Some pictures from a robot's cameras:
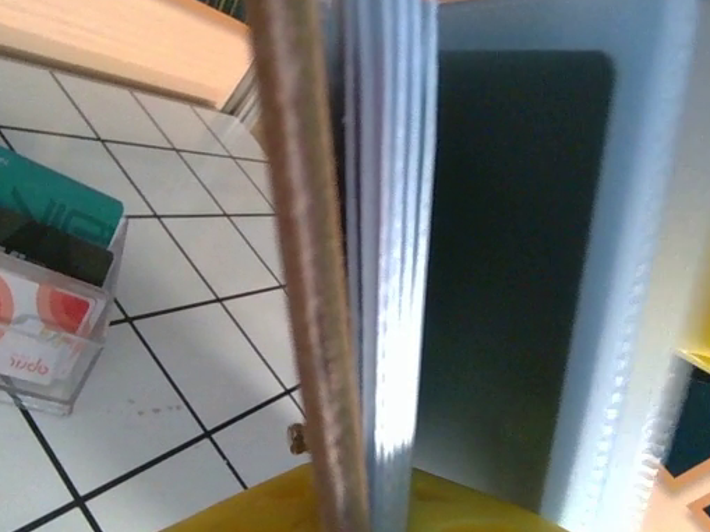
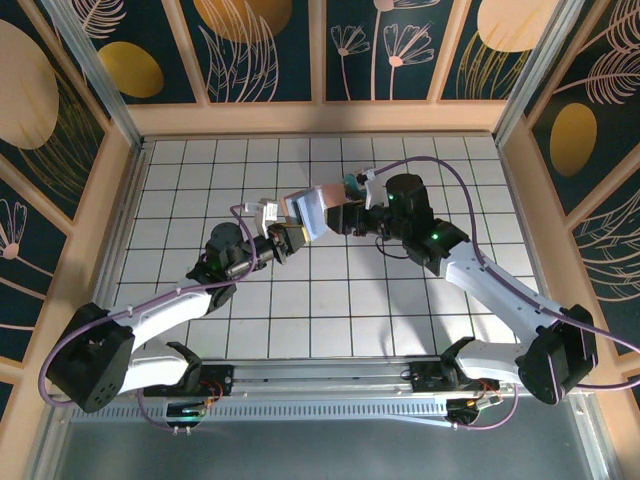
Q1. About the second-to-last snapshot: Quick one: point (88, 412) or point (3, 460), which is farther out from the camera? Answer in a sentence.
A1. Point (88, 412) is further away.

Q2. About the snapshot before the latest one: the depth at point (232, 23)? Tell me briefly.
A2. 28.6 inches, roughly.

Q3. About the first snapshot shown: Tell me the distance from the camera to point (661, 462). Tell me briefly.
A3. 25.6 inches from the camera.

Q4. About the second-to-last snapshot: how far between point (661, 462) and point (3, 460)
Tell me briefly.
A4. Straight line: 26.8 inches.

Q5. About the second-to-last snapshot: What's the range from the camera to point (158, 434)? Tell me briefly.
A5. 13.2 inches, roughly.

